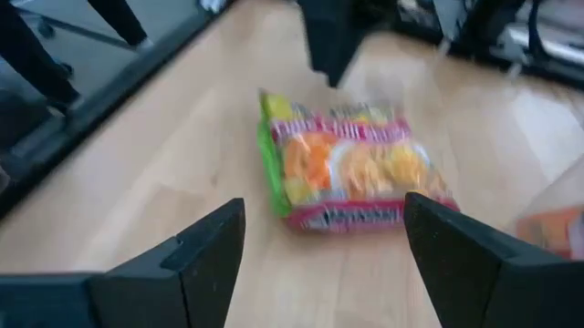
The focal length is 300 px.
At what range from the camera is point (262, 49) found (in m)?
0.33

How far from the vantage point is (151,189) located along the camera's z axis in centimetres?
18.8

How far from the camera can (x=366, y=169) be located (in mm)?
189

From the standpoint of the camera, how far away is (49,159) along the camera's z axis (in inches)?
7.18

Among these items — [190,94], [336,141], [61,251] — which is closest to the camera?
[61,251]

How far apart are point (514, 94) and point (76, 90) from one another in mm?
495

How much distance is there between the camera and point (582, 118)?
0.38 m

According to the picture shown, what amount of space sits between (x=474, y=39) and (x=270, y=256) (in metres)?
0.43

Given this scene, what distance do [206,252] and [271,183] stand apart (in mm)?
118

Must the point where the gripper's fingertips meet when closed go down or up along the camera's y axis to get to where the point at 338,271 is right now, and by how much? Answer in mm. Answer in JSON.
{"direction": "down", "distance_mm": 47}

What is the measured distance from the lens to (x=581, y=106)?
39.7 centimetres

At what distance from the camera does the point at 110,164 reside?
0.19 metres

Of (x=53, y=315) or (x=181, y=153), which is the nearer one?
(x=53, y=315)

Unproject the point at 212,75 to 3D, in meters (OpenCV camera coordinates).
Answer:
(-0.076, -0.084, 0.282)

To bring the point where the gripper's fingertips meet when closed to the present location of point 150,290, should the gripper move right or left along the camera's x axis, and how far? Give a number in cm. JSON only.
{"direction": "left", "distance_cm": 3.3}

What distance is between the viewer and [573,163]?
31.3 centimetres

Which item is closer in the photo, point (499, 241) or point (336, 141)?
point (499, 241)

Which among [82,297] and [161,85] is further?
[161,85]

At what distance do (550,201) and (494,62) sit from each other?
24.0 centimetres

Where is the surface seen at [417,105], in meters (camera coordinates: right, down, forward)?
(0.139, -0.064, 0.324)

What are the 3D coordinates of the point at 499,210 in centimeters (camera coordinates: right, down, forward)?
(17.3, 4.0, 24.3)

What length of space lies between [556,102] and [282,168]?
0.44m

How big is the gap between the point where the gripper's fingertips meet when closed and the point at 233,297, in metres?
0.08

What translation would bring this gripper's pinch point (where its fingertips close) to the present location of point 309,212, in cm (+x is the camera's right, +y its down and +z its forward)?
(0.0, 1.1, 6.5)

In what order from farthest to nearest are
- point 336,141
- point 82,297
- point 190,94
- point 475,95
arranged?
1. point 475,95
2. point 190,94
3. point 336,141
4. point 82,297

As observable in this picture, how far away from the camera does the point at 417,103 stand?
1.073ft

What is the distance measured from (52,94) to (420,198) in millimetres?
244
